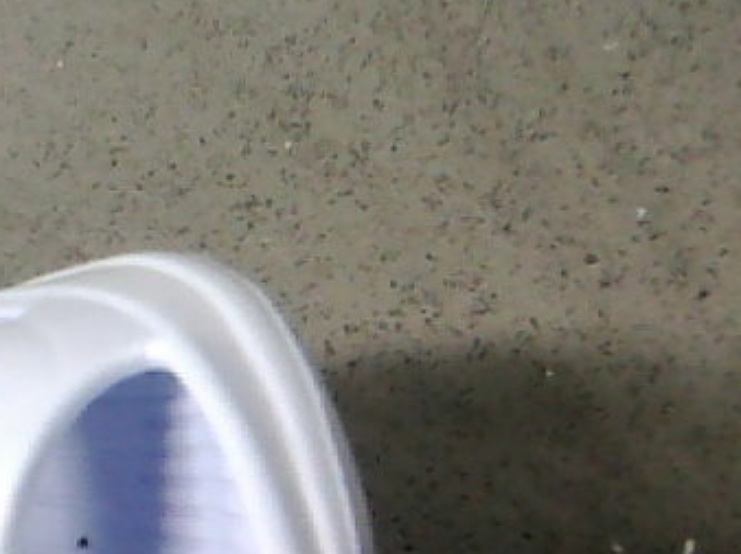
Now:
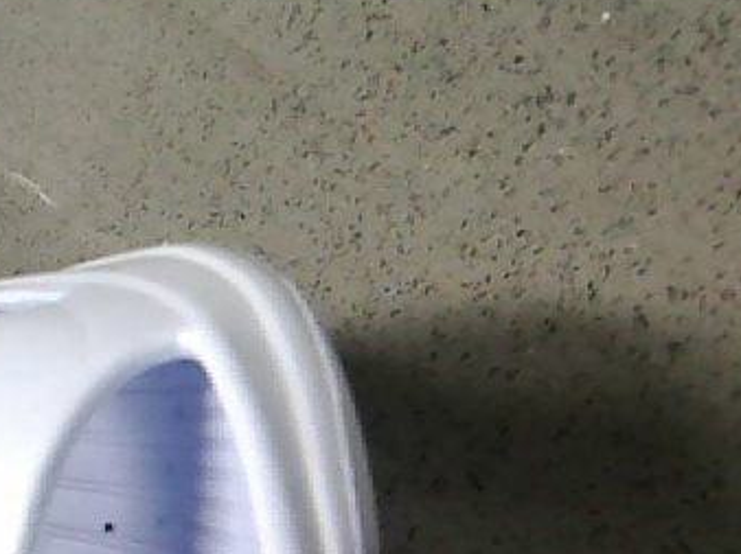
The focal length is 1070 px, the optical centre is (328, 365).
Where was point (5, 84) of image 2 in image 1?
out of view
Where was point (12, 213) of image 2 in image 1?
out of view
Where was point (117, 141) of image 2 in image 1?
out of view
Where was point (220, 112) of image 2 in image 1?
out of view
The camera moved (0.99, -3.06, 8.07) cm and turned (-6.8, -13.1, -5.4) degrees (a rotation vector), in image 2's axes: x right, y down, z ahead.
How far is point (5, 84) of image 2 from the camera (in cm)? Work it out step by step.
Match in image 1: out of view, so can't triangulate
Estimated depth: about 51.1 cm
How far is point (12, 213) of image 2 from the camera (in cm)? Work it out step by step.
Match in image 1: out of view, so can't triangulate
Estimated depth: about 45.0 cm
